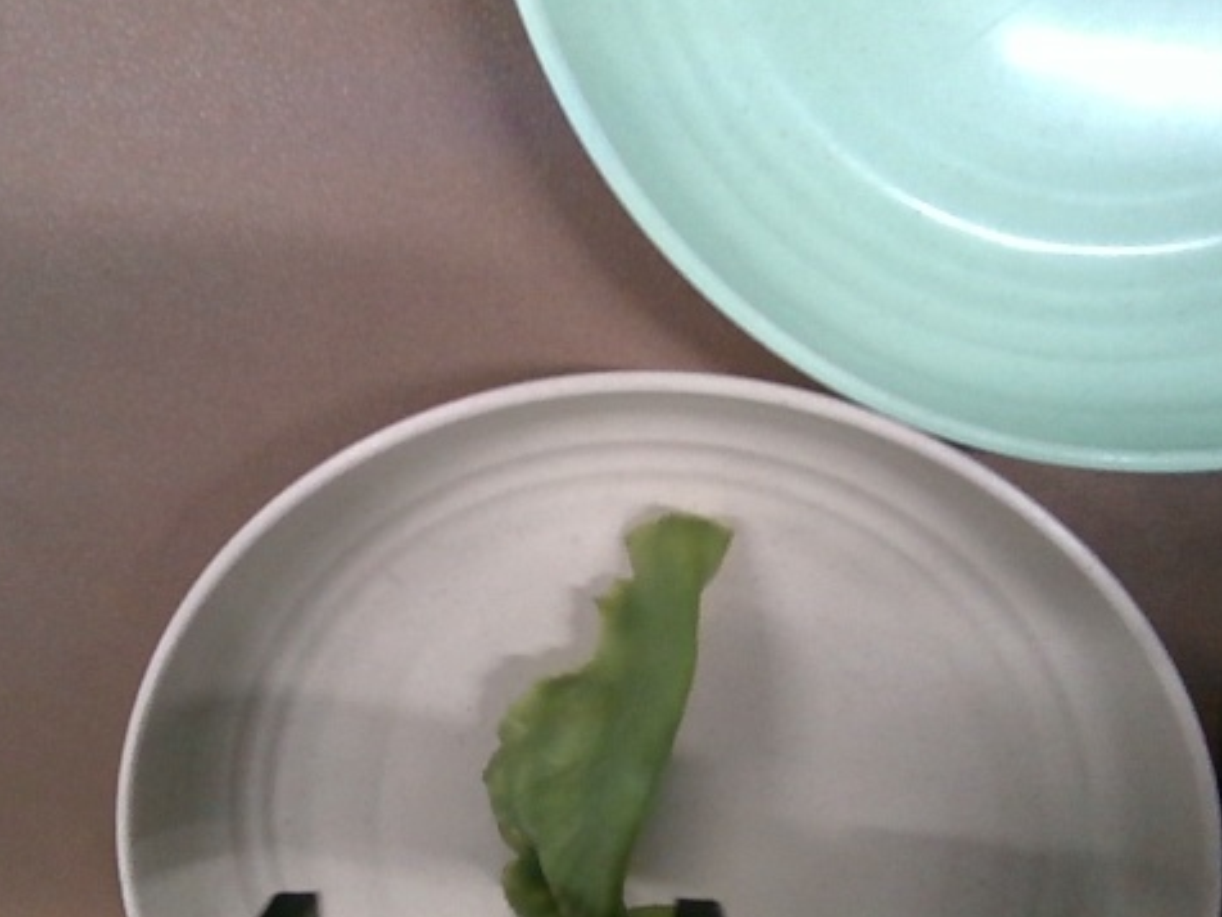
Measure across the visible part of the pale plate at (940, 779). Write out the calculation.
Physical size: about 18.5 cm
Opposite edges: (122, 857), (1187, 705)
Size in the image = sqrt((1187 - 122)^2 + (857 - 705)^2) = 1076 px
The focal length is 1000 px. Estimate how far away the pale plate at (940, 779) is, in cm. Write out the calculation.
Distance = focal length * physical size / size in the image = 1000 * 18.5 / 1076 = 17.2 cm
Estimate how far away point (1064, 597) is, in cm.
15.6
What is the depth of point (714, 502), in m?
0.17
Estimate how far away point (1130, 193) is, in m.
0.15
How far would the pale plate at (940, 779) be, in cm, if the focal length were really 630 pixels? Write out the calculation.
Distance = focal length * physical size / size in the image = 630 * 18.5 / 1076 = 10.8 cm
